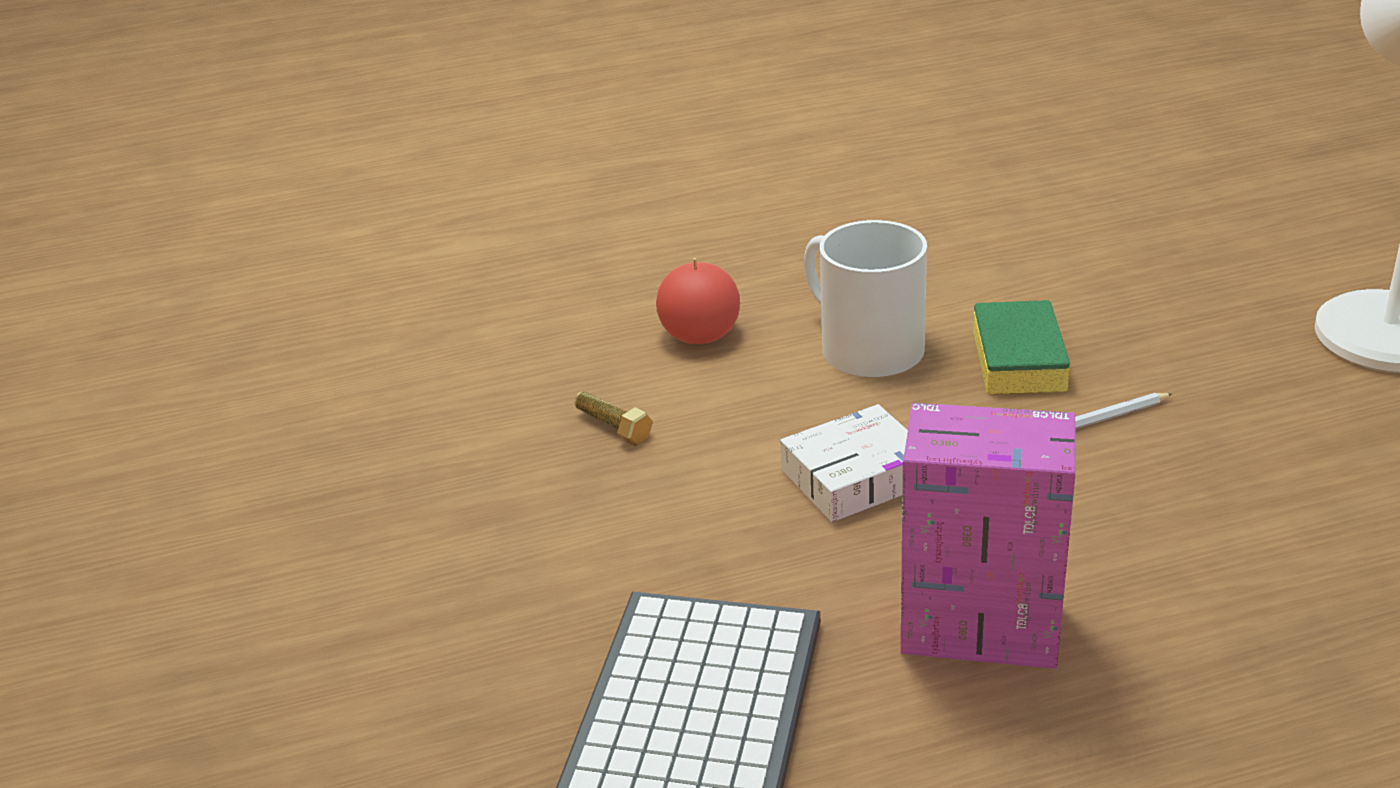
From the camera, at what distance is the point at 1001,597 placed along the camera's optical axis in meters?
0.90

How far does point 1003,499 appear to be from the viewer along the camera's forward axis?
85.5 centimetres

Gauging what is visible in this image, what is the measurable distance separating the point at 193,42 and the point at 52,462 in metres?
0.99

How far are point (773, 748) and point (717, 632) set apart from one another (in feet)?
0.34

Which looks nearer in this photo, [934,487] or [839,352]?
[934,487]

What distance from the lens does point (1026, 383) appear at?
116.8cm

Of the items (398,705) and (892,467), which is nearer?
(398,705)

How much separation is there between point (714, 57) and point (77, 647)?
1.11 metres

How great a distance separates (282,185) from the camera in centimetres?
160.1

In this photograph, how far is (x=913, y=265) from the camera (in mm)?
1163

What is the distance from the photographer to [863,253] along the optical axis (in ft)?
4.07

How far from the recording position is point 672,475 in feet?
3.67

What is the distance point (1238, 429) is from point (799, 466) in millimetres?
343

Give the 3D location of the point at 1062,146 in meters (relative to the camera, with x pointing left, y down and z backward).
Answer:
(-0.386, -0.263, -1.547)

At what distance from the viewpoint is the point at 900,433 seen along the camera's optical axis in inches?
43.00

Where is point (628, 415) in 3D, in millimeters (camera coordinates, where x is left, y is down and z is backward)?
(56, 17, -1144)

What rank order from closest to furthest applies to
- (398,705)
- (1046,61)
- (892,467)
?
(398,705)
(892,467)
(1046,61)

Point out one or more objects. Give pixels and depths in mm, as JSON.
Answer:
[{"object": "box", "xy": [848, 462], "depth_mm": 1067}, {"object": "bolt", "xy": [616, 417], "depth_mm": 1156}]
